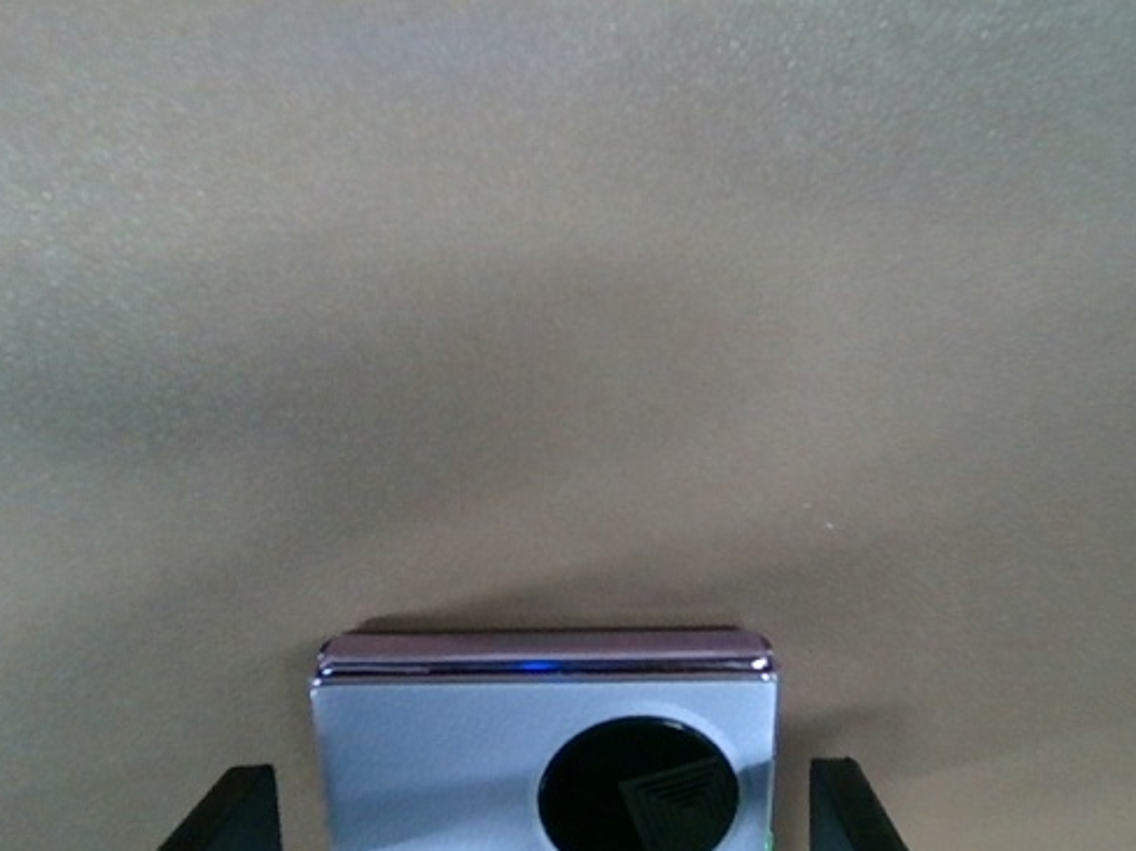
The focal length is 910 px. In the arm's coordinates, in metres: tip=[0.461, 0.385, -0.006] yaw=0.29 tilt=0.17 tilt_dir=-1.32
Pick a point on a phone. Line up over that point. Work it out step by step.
Phone: pixel (549, 796)
Going straight down, the gripper lands at: (545, 777)
Gap right in the picture ≈ 0.002 m
Gap up in the picture ≈ 0.012 m (measured in the arm's xy plane; from this camera angle, the point appears below the landing spot)
Picture right, in the arm's axes = (cos(yaw), sin(yaw)) = (cos(0.29), sin(0.29)) = (0.958, 0.286)
Picture up, in the arm's axes = (-sin(yaw), cos(yaw)) = (-0.286, 0.958)
Move = gap right × picture right + gap up × picture up = 0.002 × (0.958, 0.286) + 0.012 × (-0.286, 0.958) = (-0.002, 0.012) m
Goal = tip + move = (0.461, 0.385) + (-0.002, 0.012) = (0.459, 0.397) m
Length of the move = √((-0.002)² + 0.012²) = 0.012 m
Already lined up (within 0.02 m)? 0.012 < 0.02, so yes
